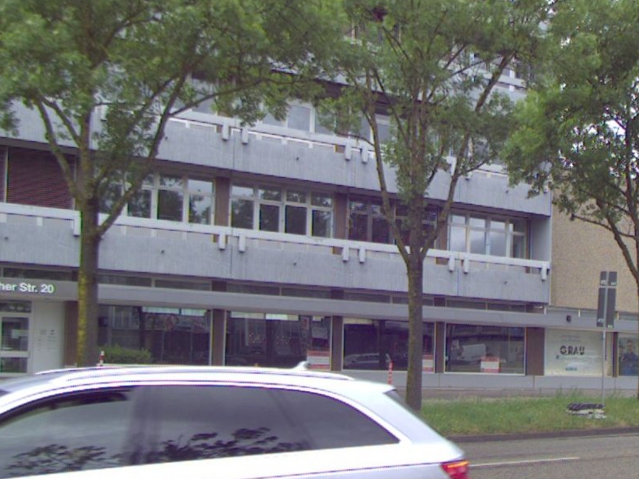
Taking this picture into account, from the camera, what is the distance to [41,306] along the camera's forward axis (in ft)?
94.0

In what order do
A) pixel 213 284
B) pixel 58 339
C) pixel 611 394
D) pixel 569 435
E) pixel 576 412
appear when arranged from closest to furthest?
pixel 569 435, pixel 576 412, pixel 611 394, pixel 58 339, pixel 213 284

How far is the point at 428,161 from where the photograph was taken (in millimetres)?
18444

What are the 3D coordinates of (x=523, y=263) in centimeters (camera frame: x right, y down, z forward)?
(960, 106, 3701)

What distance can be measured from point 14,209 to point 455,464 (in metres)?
25.0

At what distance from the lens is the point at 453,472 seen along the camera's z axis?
432cm

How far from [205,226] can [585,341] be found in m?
20.7

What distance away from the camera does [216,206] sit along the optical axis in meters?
31.2

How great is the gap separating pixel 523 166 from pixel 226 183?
12.0m

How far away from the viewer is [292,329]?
164 feet

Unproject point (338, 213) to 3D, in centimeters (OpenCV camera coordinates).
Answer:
(85, -100, 3319)

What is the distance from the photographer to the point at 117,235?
92.2 ft

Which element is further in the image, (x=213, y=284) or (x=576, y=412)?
(x=213, y=284)

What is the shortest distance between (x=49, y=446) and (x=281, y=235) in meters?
25.8

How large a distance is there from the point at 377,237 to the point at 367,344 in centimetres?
1904

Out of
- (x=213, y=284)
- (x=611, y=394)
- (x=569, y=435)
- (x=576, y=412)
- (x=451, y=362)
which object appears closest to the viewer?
(x=569, y=435)

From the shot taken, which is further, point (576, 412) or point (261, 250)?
point (261, 250)

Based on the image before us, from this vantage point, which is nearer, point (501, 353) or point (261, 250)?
point (261, 250)

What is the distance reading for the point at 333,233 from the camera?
32731mm

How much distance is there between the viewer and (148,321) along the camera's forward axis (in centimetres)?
4639

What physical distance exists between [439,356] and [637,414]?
16.8 m

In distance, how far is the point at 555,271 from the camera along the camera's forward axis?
3761cm

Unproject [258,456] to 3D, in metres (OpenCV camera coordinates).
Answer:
(-0.29, 1.02, 3.85)
